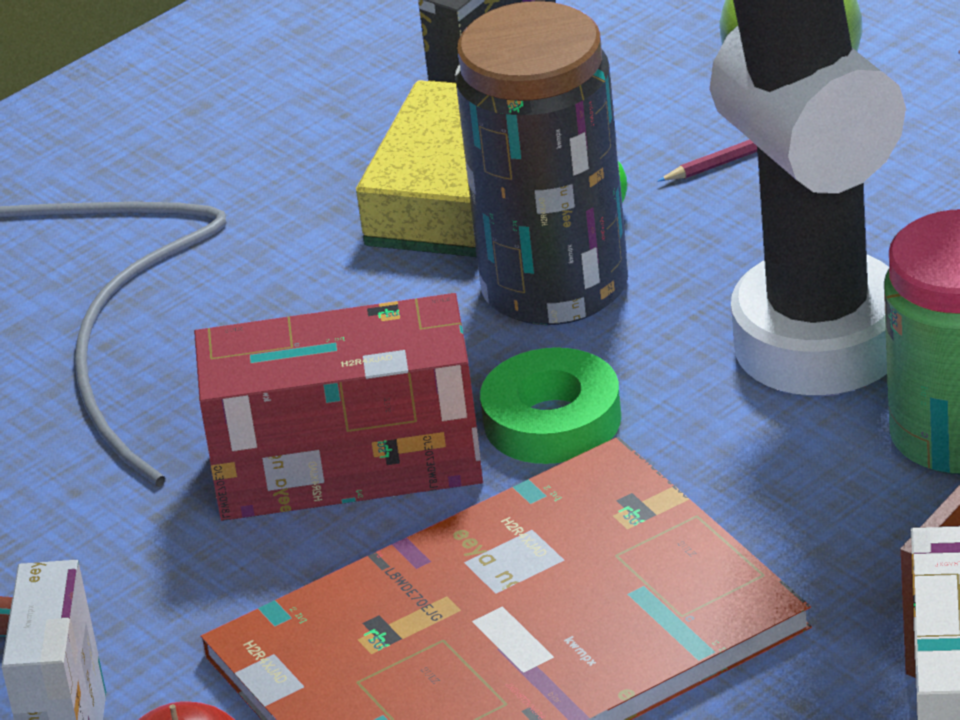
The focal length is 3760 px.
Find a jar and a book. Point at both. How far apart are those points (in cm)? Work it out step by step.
Jar: pixel (542, 162), depth ≈ 185.4 cm
Book: pixel (520, 610), depth ≈ 172.9 cm
Offset in the image plane ≈ 21.3 cm
Depth offset = 185.4 - 172.9 = 12.5 cm
Distance = √(offset in the image plane² + depth offset²) = √(21.3² + 12.5²) = 24.7 cm
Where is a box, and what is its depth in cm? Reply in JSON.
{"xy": [52, 646], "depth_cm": 163.7}
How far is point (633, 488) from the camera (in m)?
1.791
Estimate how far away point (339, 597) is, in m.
1.749
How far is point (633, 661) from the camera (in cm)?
169.4
